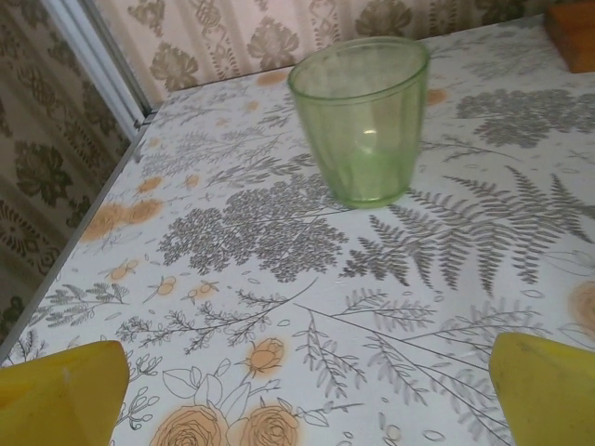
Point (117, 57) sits 47.7 cm from the camera.
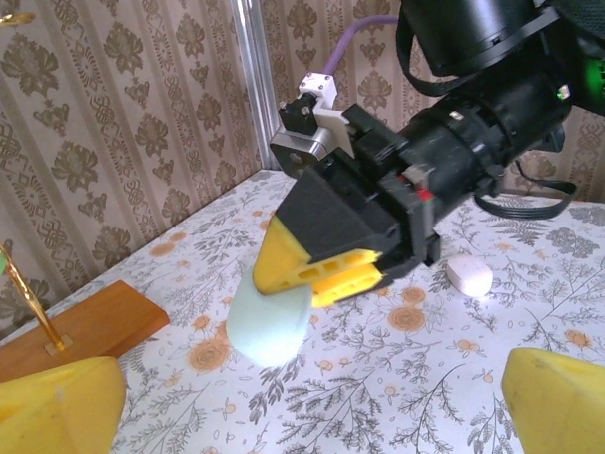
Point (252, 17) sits 77.7 cm from the camera.
